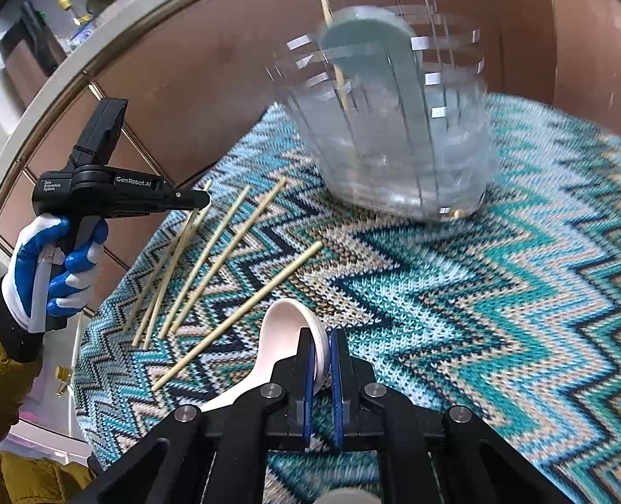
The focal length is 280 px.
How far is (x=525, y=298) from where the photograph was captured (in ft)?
0.427

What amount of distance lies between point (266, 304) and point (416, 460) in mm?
168

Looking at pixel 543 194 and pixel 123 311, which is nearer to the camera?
pixel 543 194

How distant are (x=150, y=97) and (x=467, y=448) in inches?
22.14

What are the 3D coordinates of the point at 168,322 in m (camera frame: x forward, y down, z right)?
(0.227, 0.064, -0.134)

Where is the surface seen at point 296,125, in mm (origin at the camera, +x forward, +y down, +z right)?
(188, -93, -11)

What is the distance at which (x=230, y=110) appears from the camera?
0.446 m

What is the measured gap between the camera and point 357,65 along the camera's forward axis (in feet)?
0.373

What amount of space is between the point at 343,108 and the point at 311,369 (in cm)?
13.9

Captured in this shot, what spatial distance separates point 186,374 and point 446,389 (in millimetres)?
188

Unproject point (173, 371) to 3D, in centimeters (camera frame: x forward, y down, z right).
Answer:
(19.2, 9.7, -11.4)

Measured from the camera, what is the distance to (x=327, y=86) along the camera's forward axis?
0.457 ft

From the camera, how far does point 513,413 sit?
97 millimetres

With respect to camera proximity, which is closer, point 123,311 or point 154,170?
point 123,311

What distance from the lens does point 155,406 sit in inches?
7.08

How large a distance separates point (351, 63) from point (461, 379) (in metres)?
0.176

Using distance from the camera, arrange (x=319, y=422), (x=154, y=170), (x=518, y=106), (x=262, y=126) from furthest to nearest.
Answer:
1. (x=154, y=170)
2. (x=262, y=126)
3. (x=518, y=106)
4. (x=319, y=422)

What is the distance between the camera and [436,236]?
183 mm

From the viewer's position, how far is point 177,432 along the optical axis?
0.170ft

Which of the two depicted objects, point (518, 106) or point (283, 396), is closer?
point (283, 396)

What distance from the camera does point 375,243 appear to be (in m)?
0.199

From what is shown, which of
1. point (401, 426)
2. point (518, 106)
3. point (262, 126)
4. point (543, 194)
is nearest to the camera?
point (401, 426)
